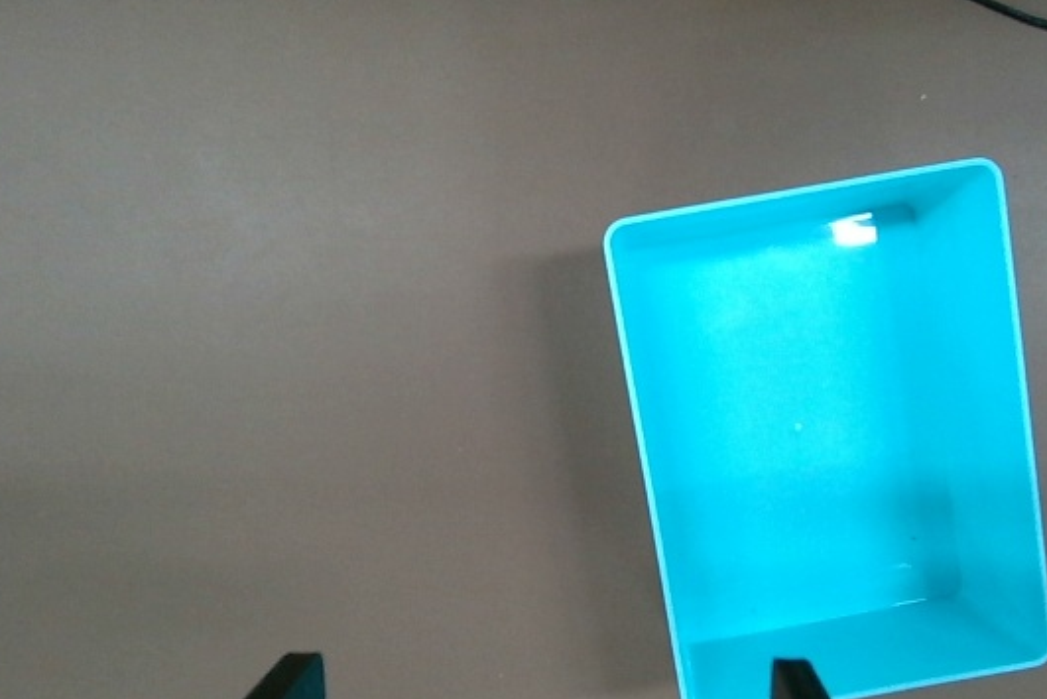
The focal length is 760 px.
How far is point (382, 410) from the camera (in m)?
0.553
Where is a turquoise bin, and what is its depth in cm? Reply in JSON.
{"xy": [821, 335], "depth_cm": 55.4}
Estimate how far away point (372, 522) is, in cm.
56.1
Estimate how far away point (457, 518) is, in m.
0.562
